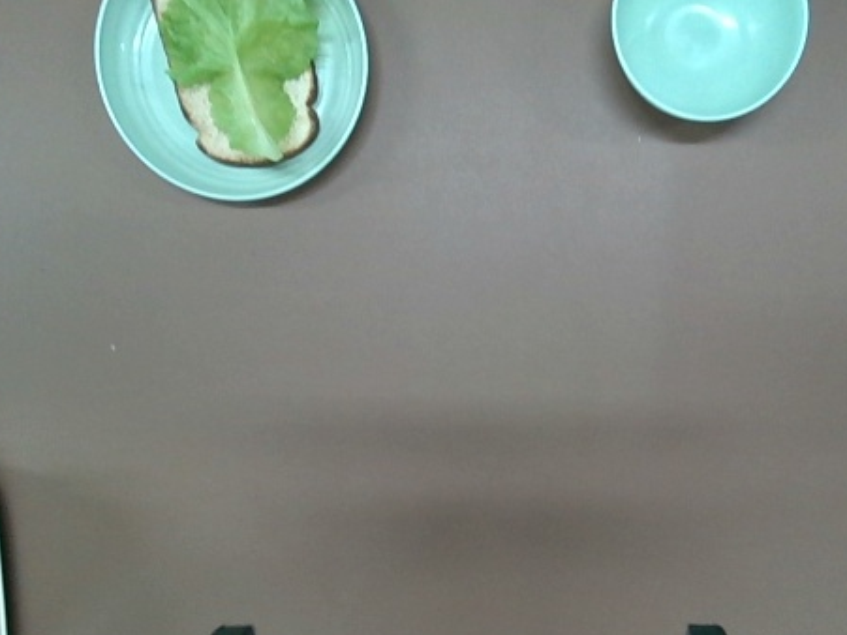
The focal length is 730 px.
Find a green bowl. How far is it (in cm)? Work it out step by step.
Pixel: (710, 0)
Edge pixels: (613, 17), (808, 17)
Span in pixels = 808 - 613 = 195 px
Actual span ≈ 13.6 cm
Distance from the camera = focal length · actual span / span in pixels = 730 · 13.6 / 195 = 50.9 cm
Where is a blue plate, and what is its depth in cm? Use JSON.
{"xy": [130, 59], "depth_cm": 54.0}
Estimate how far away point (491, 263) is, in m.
0.569
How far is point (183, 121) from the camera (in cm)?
54.8
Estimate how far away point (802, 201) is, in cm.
56.1
